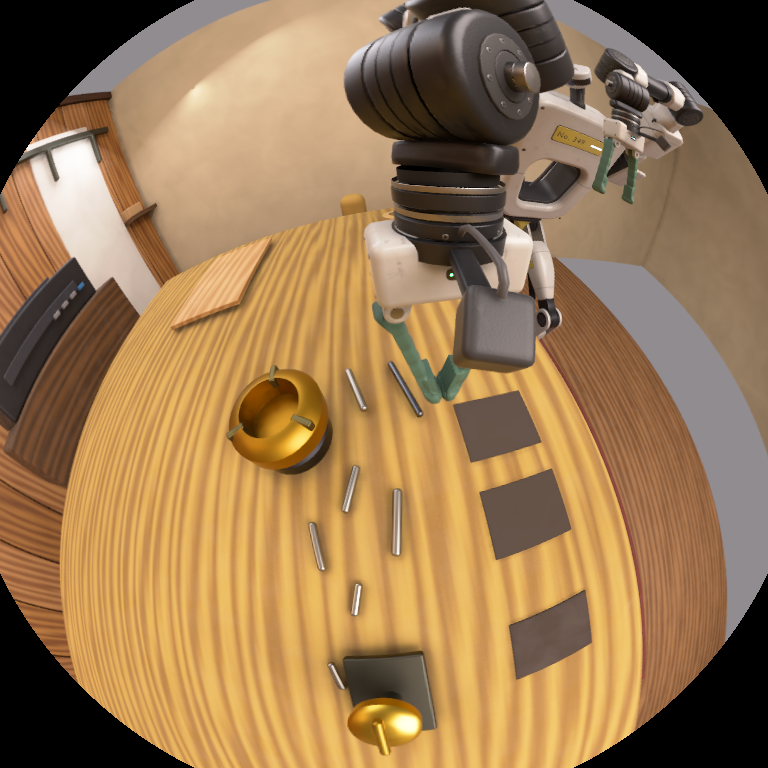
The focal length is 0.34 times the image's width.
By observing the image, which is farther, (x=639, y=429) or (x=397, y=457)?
(x=639, y=429)

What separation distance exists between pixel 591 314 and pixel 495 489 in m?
2.243

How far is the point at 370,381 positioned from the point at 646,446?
5.817ft

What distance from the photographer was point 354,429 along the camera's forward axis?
14.05 inches

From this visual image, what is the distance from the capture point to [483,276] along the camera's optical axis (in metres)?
0.094

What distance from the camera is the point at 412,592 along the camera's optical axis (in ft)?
0.734

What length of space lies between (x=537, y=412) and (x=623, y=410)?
1523 millimetres

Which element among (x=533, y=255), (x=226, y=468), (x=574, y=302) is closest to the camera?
(x=226, y=468)

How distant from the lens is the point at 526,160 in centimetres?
45.1

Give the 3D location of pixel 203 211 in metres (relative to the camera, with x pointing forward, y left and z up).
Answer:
(1.414, 1.481, 1.416)

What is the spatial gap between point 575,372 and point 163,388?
1.975 meters

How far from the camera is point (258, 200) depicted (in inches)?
59.06

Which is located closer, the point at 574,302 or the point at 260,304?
the point at 260,304

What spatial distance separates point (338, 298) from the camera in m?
0.548

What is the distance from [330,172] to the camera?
1.450 m

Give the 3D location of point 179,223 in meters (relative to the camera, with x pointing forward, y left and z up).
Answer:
(1.407, 1.749, 1.373)

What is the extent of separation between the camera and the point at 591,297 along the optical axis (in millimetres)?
1777

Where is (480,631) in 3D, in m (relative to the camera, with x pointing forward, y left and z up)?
(0.181, -0.109, -0.280)

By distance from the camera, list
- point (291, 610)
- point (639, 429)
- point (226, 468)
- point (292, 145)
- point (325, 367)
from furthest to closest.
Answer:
point (292, 145) > point (639, 429) > point (325, 367) > point (226, 468) > point (291, 610)

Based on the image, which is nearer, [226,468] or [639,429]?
[226,468]

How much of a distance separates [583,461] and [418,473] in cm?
24.2

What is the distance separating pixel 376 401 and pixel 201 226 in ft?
7.677

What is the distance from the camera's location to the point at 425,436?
339 millimetres
